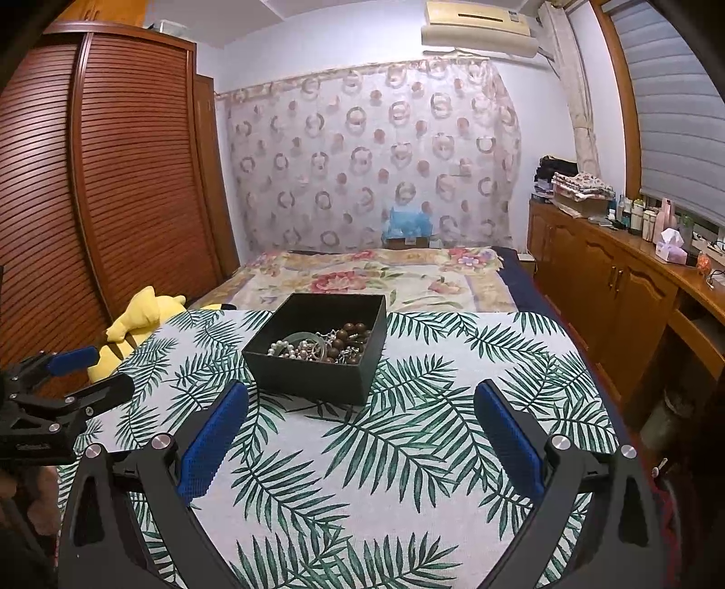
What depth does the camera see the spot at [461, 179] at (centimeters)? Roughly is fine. 183 centimeters or so.
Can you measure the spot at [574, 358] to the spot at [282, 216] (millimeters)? It's about 2269 millimeters.
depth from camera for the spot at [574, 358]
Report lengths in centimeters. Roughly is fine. Approximately 27 centimeters.
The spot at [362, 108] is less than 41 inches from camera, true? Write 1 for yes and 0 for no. 0
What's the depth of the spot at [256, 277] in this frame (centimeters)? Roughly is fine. Looks like 132 centimeters.
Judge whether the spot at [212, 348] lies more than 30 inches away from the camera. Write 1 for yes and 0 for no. 0
